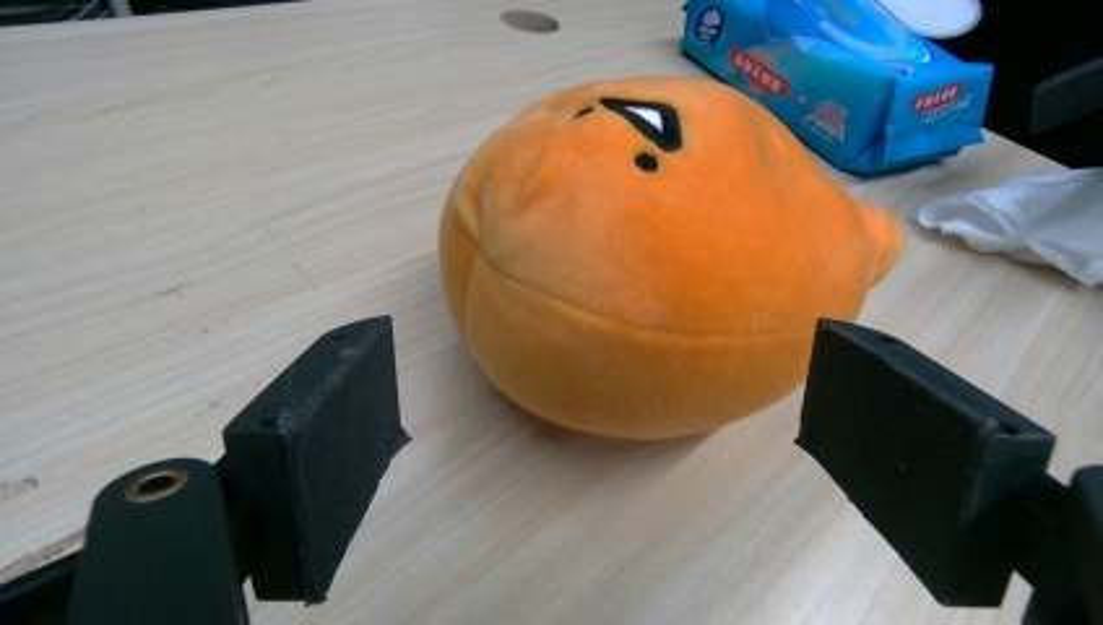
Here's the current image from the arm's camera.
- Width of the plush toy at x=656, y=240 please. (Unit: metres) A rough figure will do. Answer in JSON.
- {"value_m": 0.11}
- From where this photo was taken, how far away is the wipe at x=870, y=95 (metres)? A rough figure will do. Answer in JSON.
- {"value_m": 0.34}
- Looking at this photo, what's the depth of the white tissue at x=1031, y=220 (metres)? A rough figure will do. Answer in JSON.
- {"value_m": 0.31}
